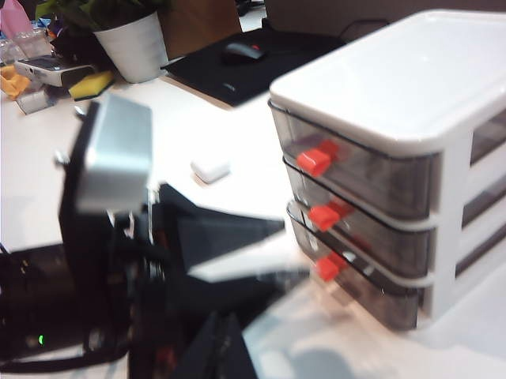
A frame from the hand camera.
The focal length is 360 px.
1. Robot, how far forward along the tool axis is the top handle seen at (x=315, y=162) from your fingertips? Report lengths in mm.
about 128 millimeters
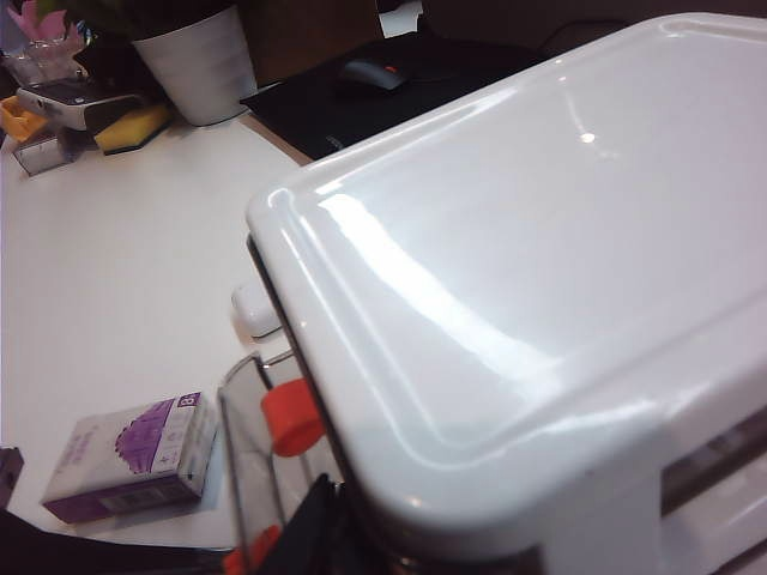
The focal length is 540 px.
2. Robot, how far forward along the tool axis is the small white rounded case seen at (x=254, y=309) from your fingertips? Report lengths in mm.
about 239 millimeters
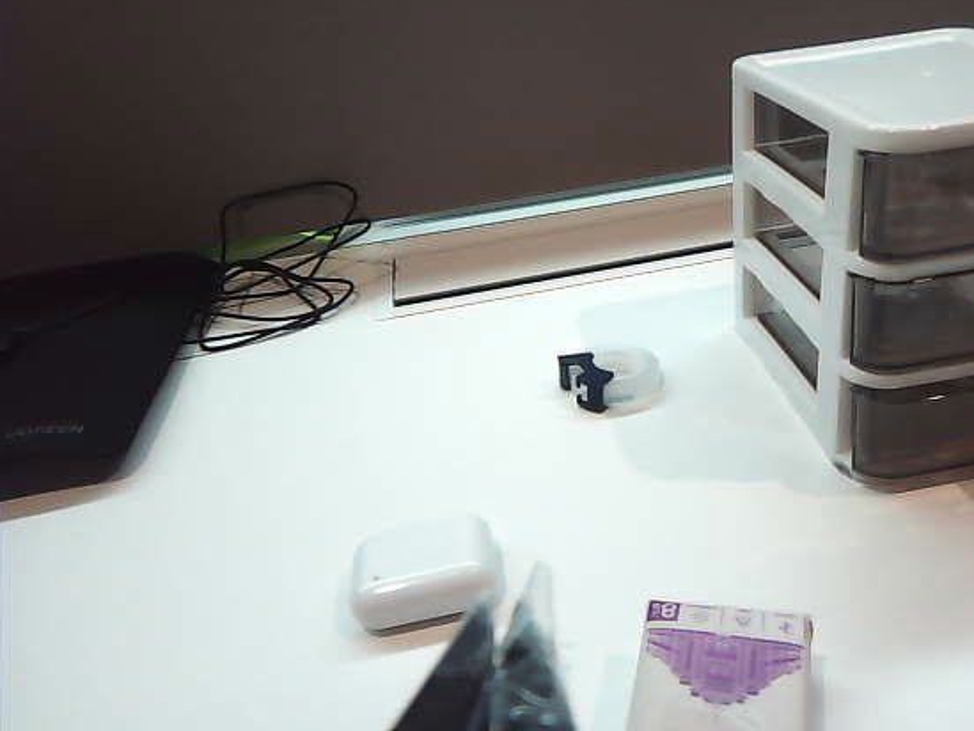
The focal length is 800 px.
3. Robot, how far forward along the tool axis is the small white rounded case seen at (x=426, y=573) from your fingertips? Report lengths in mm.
about 151 millimeters
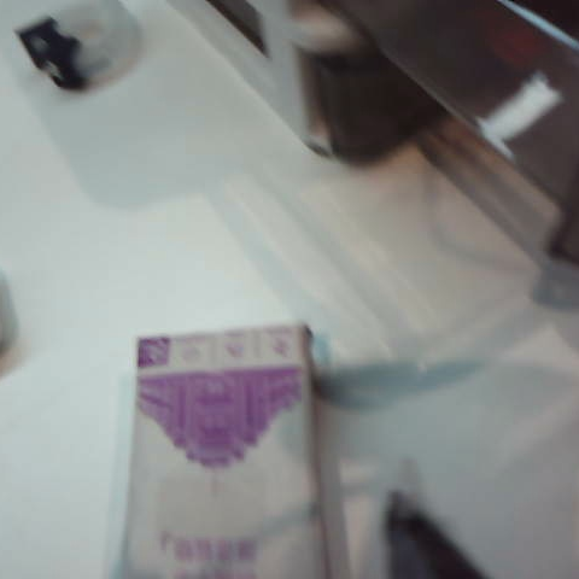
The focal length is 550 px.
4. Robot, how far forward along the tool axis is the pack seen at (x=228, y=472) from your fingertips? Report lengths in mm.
about 36 millimeters
